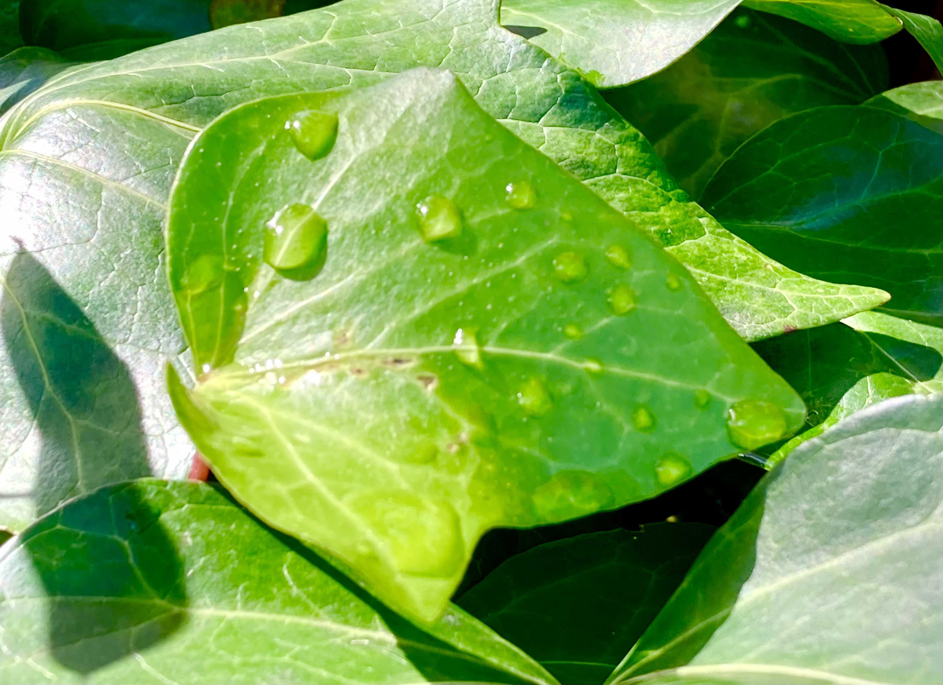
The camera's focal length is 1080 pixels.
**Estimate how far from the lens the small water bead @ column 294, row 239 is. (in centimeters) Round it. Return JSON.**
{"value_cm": 10}

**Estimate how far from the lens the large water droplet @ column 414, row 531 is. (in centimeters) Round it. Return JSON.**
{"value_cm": 9}

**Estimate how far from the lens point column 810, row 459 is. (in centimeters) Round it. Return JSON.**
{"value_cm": 11}

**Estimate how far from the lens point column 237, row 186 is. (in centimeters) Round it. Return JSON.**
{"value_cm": 10}

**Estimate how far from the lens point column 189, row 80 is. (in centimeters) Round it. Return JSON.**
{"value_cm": 12}

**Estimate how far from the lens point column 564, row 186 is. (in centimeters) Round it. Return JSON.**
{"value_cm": 10}

